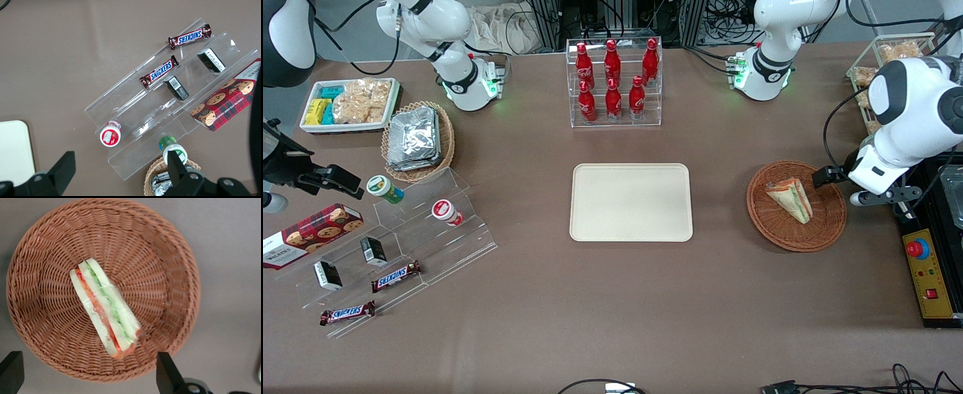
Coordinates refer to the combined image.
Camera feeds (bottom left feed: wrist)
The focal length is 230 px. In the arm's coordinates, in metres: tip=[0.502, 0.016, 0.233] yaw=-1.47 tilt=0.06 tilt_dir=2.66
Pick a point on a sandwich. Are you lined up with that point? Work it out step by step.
Sandwich: pixel (105, 307)
Where the gripper would land: (103, 295)
Offset right in the picture ≈ 0.004 m
Offset up in the picture ≈ -0.012 m
Picture right, in the arm's axes = (cos(yaw), sin(yaw)) = (cos(-1.47), sin(-1.47)) = (0.101, -0.995)
Picture up, in the arm's axes = (-sin(yaw), cos(yaw)) = (0.995, 0.101)
Move = offset right × picture right + offset up × picture up = 0.004 × (0.101, -0.995) + (-0.012) × (0.995, 0.101) = (-0.012, -0.005) m
Goal = tip + move = (0.502, 0.016) + (-0.012, -0.005) = (0.490, 0.011) m
Distance to move = √((-0.012)² + (-0.005)²) = 0.013 m
Lined up (within 0.02 m)? 0.013 < 0.02, so yes
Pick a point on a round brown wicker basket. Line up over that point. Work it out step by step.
Round brown wicker basket: pixel (37, 284)
Where the gripper would land: (103, 295)
Offset right in the picture ≈ -0.115 m
Offset up in the picture ≈ 0.001 m
Picture right, in the arm's axes = (cos(yaw), sin(yaw)) = (cos(-1.47), sin(-1.47)) = (0.101, -0.995)
Picture up, in the arm's axes = (-sin(yaw), cos(yaw)) = (0.995, 0.101)
Move = offset right × picture right + offset up × picture up = -0.115 × (0.101, -0.995) + 0.001 × (0.995, 0.101) = (-0.011, 0.115) m
Goal = tip + move = (0.502, 0.016) + (-0.011, 0.115) = (0.491, 0.131) m
Distance to move = √((-0.011)² + 0.115²) = 0.116 m
Already lined up (within 0.02 m)? 0.116 ≥ 0.02, so no
